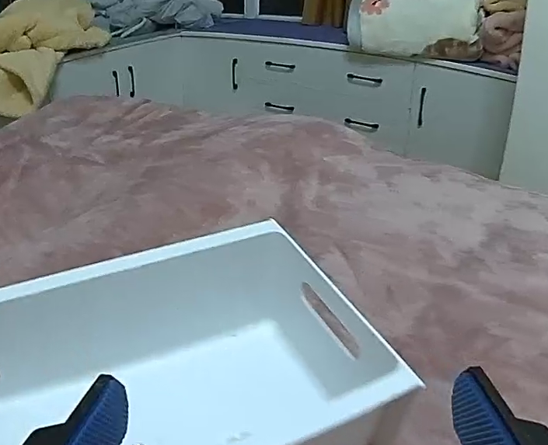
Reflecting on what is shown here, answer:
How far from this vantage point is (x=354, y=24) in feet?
4.945

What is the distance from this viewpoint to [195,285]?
0.368 m

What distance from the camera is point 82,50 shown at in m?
1.611

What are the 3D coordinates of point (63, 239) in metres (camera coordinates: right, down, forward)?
(-0.230, 0.017, 0.486)

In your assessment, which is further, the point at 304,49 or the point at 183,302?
the point at 304,49

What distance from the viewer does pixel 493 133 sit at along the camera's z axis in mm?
1430

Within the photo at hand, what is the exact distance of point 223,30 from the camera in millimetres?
1954

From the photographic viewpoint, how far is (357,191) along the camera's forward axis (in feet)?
2.111

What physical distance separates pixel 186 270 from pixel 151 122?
594 millimetres

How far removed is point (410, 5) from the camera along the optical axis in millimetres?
1404

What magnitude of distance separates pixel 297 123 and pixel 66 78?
3.984ft

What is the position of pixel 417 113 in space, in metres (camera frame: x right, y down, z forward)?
(0.490, -0.378, 1.562)

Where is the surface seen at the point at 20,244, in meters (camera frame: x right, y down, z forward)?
(-0.328, 0.025, 0.556)

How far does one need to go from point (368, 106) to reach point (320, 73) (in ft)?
0.727

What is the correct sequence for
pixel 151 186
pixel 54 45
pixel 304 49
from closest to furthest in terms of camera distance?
pixel 151 186 → pixel 54 45 → pixel 304 49

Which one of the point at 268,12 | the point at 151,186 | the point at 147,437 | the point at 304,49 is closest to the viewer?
the point at 147,437

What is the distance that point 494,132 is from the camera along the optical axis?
142.7 cm

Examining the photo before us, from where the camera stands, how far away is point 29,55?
55.99 inches

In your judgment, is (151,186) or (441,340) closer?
(441,340)

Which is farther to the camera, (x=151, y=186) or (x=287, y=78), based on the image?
(x=287, y=78)

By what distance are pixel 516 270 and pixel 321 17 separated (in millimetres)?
1930

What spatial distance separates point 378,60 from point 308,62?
0.928 feet

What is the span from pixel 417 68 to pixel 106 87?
3.821 feet
